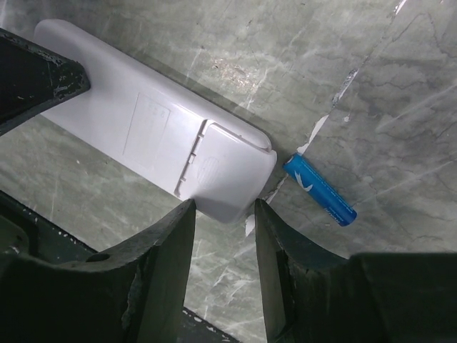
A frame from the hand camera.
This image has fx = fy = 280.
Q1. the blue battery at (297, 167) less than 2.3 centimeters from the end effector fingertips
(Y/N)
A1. N

